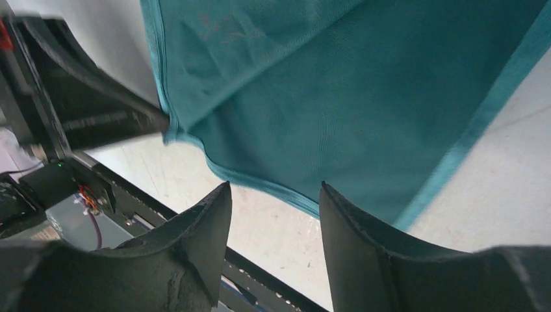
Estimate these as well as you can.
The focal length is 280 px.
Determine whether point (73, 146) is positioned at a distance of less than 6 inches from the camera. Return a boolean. false
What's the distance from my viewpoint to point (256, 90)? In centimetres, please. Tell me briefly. The z-distance from the camera to point (256, 90) is 20 centimetres.
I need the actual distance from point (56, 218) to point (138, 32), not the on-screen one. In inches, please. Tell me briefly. From point (56, 218) to point (138, 32) it is 30 inches.
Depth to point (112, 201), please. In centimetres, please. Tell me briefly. Point (112, 201) has a depth from the camera of 45 centimetres.
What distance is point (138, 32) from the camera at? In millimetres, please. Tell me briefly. Seen from the camera, point (138, 32) lies at a depth of 230 millimetres.
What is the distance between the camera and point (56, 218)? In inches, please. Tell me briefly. The camera is separated from point (56, 218) by 30 inches.
